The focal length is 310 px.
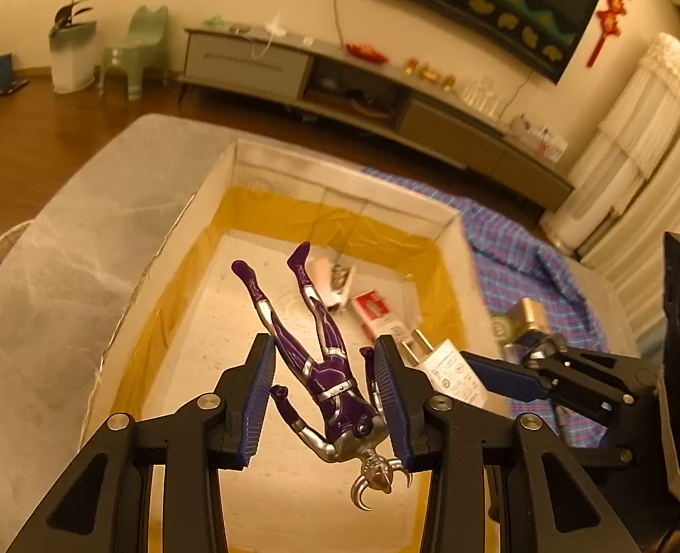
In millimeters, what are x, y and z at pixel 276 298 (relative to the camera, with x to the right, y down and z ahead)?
(-61, 21, 298)

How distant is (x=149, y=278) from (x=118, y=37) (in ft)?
6.881

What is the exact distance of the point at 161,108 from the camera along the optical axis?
48.65 inches

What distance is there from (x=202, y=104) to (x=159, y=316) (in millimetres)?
1633

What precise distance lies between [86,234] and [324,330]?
0.309 metres

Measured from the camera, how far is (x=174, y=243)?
6.72 inches

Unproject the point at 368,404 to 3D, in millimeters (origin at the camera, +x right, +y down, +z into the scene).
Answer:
(11, 49, 113)

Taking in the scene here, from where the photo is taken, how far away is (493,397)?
173 mm

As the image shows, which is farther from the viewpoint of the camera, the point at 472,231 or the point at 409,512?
the point at 472,231

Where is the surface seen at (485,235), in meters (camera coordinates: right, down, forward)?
(0.258, -0.070, 0.505)

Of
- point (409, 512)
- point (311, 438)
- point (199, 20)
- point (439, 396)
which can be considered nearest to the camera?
point (439, 396)

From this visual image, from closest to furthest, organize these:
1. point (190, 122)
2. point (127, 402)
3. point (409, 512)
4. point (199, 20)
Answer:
1. point (127, 402)
2. point (409, 512)
3. point (190, 122)
4. point (199, 20)

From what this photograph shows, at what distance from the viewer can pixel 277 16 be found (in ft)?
3.822

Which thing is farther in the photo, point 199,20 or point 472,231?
point 199,20

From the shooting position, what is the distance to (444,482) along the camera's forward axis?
53 millimetres

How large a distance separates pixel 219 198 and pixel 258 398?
0.673 ft

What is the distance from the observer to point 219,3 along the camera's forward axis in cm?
107.3

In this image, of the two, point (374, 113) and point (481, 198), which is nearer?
point (374, 113)

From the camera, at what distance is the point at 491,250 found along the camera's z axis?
0.476 meters

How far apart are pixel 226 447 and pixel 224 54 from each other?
1544mm

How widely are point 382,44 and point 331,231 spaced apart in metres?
1.533

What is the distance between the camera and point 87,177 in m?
0.301

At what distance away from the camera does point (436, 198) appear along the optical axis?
46.9cm
